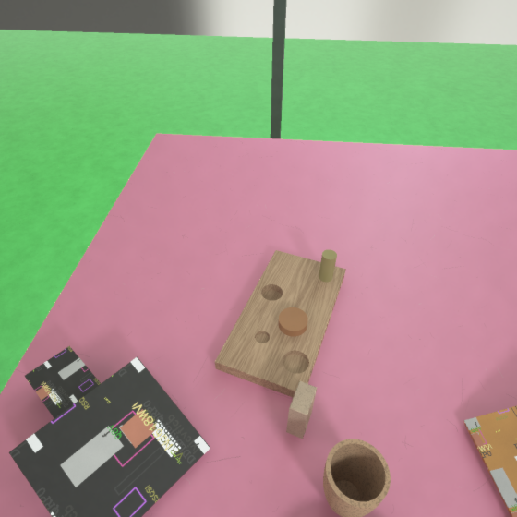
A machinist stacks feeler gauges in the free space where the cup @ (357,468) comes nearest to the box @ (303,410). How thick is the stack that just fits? 4.1 cm
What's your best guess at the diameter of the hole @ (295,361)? 3.3 cm
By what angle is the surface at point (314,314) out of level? 0 deg
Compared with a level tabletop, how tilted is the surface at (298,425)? 90 deg
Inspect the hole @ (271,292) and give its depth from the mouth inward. 1.3 cm
